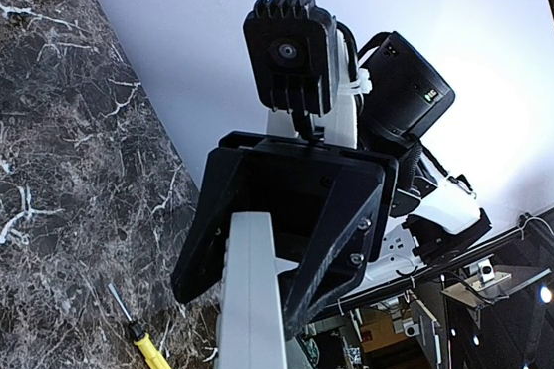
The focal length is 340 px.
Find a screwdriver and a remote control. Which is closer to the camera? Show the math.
Screwdriver: at (149, 350), depth ≈ 33.4 cm
Remote control: at (252, 327), depth ≈ 10.0 cm
Depths: 10.0 < 33.4
Closer: remote control
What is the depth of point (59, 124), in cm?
34.3
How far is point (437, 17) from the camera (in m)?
0.545
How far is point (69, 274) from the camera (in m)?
0.287
